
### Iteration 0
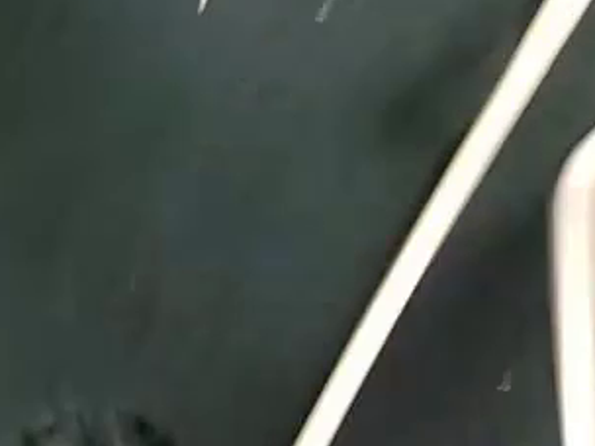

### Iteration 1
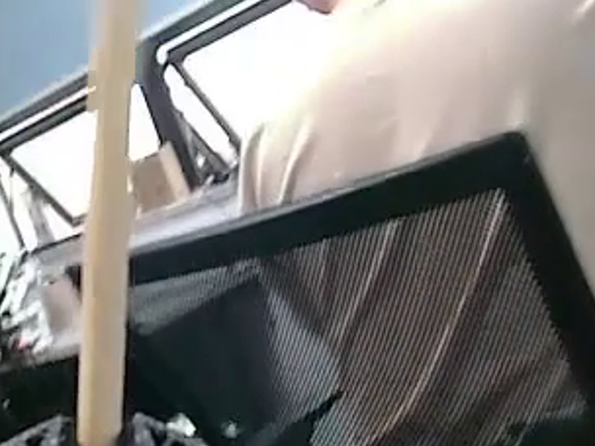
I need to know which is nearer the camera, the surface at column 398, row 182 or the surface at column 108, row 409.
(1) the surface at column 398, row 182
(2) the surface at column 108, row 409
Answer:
(2)
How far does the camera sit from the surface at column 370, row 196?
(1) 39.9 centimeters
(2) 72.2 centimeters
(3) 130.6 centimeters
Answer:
(2)
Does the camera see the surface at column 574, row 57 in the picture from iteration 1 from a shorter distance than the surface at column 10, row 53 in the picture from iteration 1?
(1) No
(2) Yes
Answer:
(2)
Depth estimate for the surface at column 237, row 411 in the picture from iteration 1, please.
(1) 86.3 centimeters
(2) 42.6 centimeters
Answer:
(1)
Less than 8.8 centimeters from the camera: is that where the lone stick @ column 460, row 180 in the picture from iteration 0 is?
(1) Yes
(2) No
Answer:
(2)
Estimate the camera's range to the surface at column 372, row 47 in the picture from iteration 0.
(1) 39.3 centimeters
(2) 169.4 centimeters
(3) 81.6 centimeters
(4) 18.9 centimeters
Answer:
(4)
